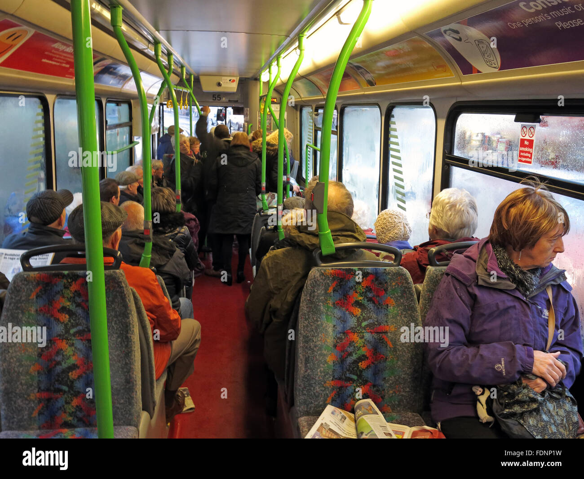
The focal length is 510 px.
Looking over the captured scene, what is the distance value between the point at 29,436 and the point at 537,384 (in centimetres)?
190

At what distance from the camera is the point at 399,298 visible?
6.98 ft

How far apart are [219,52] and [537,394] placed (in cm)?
483

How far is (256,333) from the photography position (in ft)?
15.1

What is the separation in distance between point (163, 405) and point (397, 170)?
368 cm

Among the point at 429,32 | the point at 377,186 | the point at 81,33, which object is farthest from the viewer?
the point at 377,186

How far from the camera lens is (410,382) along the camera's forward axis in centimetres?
219

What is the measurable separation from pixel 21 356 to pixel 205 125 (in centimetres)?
649

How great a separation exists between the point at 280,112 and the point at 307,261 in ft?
7.12

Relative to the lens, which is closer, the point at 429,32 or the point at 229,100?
the point at 429,32

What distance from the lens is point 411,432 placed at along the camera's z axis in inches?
75.6

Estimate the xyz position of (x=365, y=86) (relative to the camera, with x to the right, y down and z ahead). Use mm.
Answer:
(777, -1626, 5449)

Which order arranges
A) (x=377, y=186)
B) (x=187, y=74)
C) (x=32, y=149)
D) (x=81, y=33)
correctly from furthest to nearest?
(x=187, y=74), (x=377, y=186), (x=32, y=149), (x=81, y=33)

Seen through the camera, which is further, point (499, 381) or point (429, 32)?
point (429, 32)

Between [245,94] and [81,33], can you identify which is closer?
[81,33]

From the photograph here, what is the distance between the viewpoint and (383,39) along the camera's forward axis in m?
3.37

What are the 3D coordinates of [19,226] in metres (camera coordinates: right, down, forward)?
(-2.27, -0.10, 4.27)

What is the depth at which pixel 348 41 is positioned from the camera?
2.05 metres

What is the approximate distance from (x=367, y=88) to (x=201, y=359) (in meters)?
3.26

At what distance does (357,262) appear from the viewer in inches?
84.0

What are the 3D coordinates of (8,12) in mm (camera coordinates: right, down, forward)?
(-1384, -1106, 2502)

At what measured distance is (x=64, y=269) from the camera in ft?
6.64

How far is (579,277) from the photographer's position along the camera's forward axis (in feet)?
8.39
